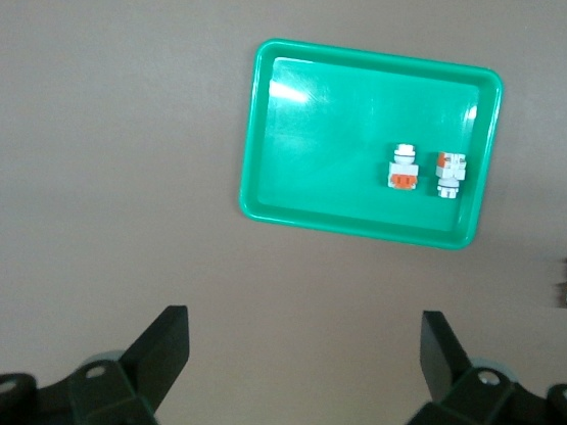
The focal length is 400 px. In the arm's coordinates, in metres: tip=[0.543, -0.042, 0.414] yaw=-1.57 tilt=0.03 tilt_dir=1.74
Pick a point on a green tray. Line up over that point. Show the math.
Green tray: at (332, 110)
Spot straight below the gripper: (332, 199)
Gap right in the picture ≈ 0.004 m
Gap up in the picture ≈ 0.128 m
Picture right, in the arm's axes = (cos(yaw), sin(yaw)) = (cos(-1.57), sin(-1.57)) = (0.001, -1.000)
Picture up, in the arm's axes = (-sin(yaw), cos(yaw)) = (1.000, 0.001)
Move = gap right × picture right + gap up × picture up = 0.004 × (0.001, -1.000) + 0.128 × (1.000, 0.001) = (0.128, -0.004) m
New position = tip + move = (0.543, -0.042) + (0.128, -0.004) = (0.671, -0.046) m
Distance to move = √(0.128² + (-0.004)²) = 0.128 m
Already lined up (within 0.02 m)? 0.128 ≥ 0.02, so no
